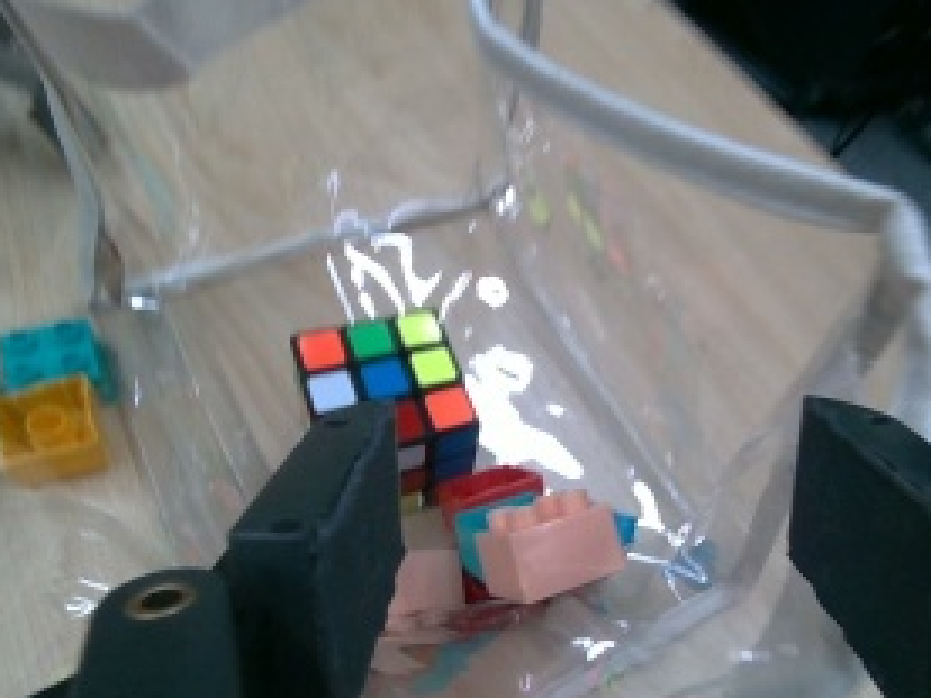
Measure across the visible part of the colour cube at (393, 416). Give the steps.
Real size ~ 6.6 cm
Edge pixels: (361, 325), (421, 493)
Size in pixels = sqrt((421 - 361)**2 + (493 - 325)**2) = 178 px
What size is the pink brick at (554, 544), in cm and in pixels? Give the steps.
Real size ~ 4.0 cm
Edge pixels: (485, 564), (611, 528)
Size in pixels = sqrt((611 - 485)**2 + (564 - 528)**2) = 131 px
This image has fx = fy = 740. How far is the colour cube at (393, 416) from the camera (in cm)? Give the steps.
Distance = focal length * real size / size in pixels = 740 * 6.6 / 178 = 27.4 cm
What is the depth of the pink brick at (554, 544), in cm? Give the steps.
Distance = focal length * real size / size in pixels = 740 * 4.0 / 131 = 22.6 cm
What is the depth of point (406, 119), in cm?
42.9
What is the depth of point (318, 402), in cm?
25.0
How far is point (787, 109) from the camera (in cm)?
165.0
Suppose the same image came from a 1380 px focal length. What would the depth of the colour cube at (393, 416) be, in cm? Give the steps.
Distance = focal length * real size / size in pixels = 1380 * 6.6 / 178 = 51.2 cm
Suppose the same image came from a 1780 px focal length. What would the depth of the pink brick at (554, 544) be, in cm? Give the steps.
Distance = focal length * real size / size in pixels = 1780 * 4.0 / 131 = 54.4 cm
